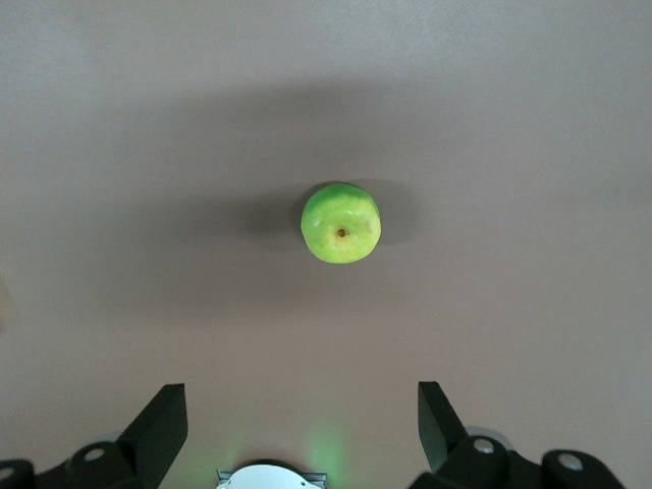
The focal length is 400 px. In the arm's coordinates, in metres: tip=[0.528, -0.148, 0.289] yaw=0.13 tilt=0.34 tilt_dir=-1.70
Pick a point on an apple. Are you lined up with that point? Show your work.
Apple: at (342, 222)
Where the gripper would land: (336, 200)
Gap right in the image: about 0.005 m
Gap up in the image: about -0.020 m
Image right, in the arm's axes = (cos(yaw), sin(yaw)) = (cos(0.13), sin(0.13)) = (0.992, 0.130)
Image up, in the arm's axes = (-sin(yaw), cos(yaw)) = (-0.130, 0.992)
Move = gap right * image right + gap up * image up = 0.005 * (0.992, 0.130) + (-0.020) * (-0.130, 0.992) = (0.008, -0.019) m
New position = tip + move = (0.528, -0.148) + (0.008, -0.019) = (0.536, -0.167) m
Length of the move = sqrt(0.008^2 + (-0.019)^2) = 0.021 m
Lined up (within 0.02 m)? 0.021 >= 0.02, so no
